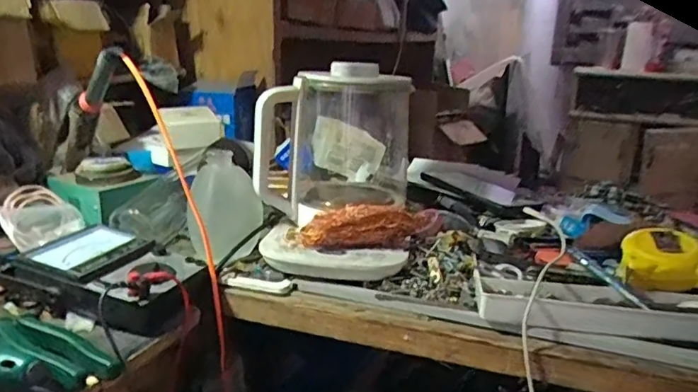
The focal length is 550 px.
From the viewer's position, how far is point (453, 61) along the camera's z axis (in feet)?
8.22

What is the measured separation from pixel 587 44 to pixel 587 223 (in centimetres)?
213.4

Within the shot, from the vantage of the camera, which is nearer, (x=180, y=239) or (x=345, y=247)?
(x=345, y=247)

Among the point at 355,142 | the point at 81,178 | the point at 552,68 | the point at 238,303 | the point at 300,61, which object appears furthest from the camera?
the point at 552,68

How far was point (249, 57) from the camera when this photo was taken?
1.13 meters

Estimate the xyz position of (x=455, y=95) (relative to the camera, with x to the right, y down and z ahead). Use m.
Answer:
(0.438, -0.412, 2.269)

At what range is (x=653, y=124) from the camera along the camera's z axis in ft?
8.52

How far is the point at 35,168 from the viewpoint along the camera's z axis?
2.538 feet

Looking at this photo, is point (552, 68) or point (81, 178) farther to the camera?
point (552, 68)

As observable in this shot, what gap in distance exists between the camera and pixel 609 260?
0.58 m

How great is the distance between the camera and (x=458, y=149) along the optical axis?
2040 mm

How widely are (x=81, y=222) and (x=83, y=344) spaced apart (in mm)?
255

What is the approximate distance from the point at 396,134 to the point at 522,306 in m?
0.30

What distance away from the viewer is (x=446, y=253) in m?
0.62

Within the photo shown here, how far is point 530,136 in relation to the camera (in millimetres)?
2283

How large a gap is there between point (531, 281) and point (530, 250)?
0.05 meters

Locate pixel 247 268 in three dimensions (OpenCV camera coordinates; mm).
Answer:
(-117, 83, 635)

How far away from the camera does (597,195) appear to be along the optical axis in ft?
2.59

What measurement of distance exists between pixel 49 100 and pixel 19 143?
0.293ft

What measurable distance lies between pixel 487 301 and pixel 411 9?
1425 mm

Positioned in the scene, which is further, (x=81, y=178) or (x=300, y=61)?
(x=300, y=61)

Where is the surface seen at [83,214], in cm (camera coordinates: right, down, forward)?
(-33.6, 2.3, 70.0)

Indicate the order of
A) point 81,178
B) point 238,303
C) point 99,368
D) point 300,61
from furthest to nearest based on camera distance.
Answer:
point 300,61
point 81,178
point 238,303
point 99,368
